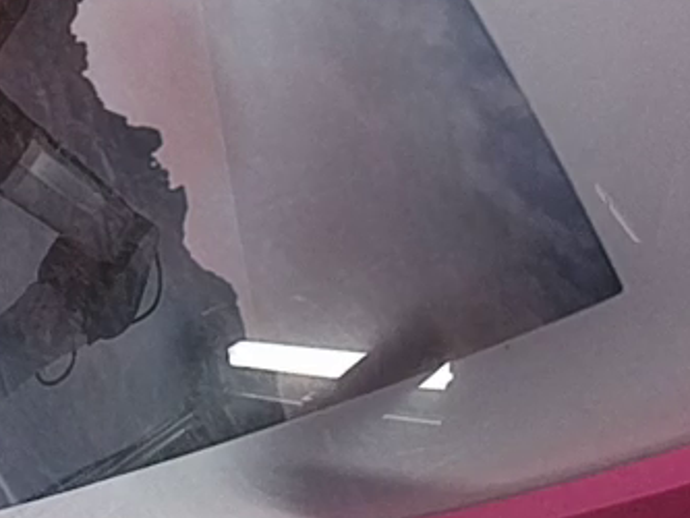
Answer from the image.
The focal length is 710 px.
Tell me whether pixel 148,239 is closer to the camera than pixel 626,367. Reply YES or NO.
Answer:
NO.
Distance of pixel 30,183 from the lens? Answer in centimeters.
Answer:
11.7 centimetres.
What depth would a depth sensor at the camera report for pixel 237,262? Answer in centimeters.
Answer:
9.9 centimetres.
